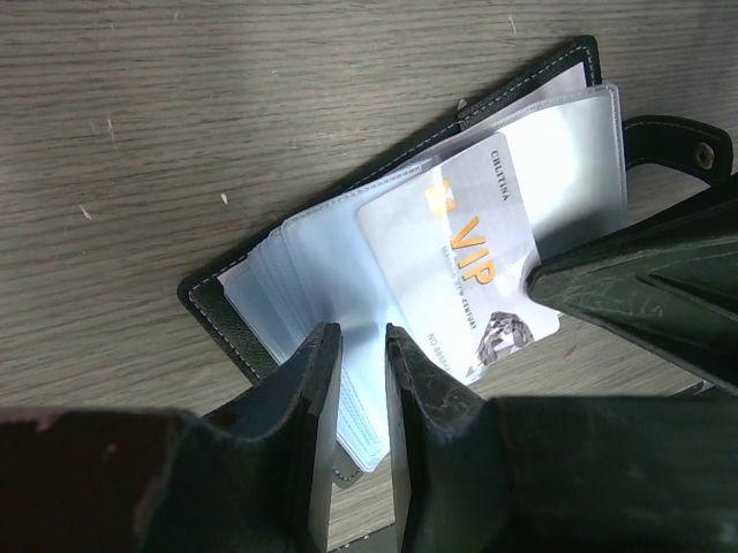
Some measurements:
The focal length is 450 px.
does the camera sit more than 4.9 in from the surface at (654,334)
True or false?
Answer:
true
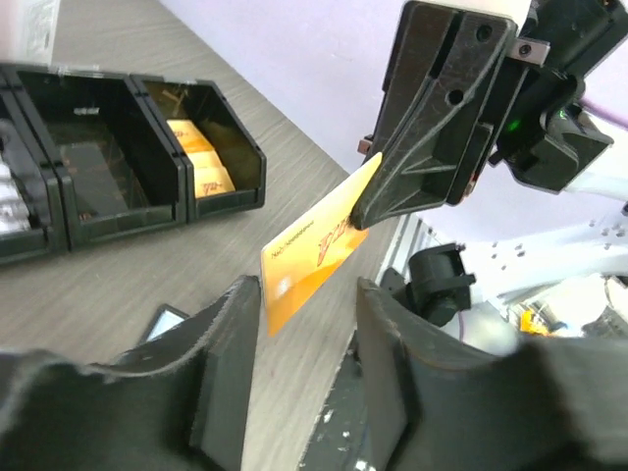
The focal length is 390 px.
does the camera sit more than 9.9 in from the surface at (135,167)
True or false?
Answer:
true
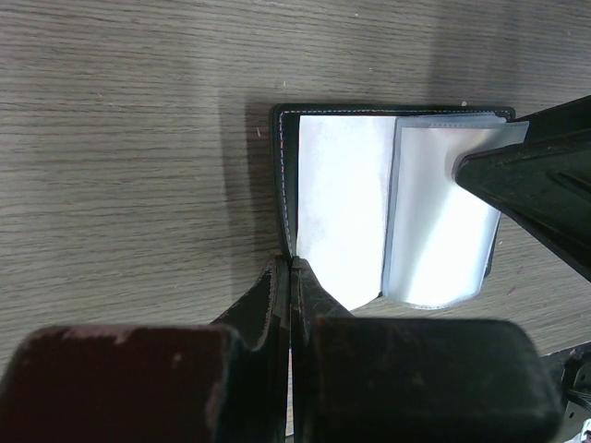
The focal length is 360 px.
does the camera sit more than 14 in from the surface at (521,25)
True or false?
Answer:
false
